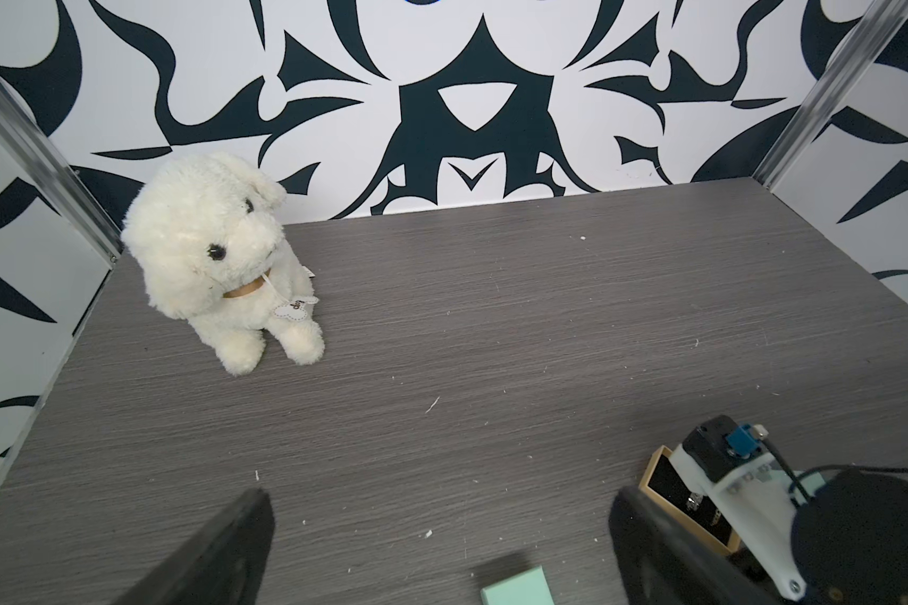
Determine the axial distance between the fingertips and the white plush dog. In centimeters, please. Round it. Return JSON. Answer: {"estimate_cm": 23}
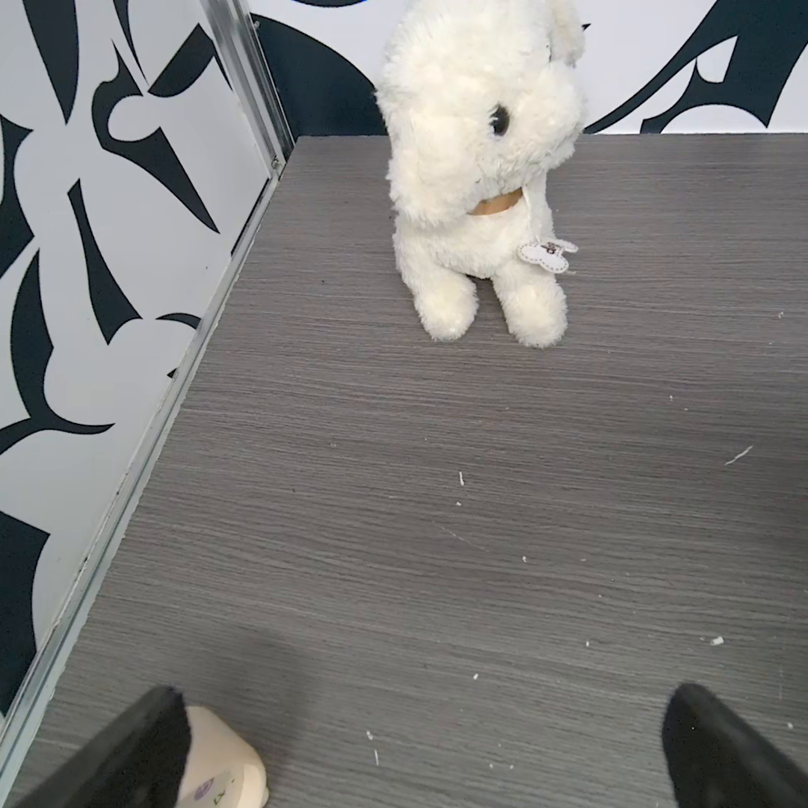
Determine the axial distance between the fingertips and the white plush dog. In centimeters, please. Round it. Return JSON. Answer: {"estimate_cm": 23}
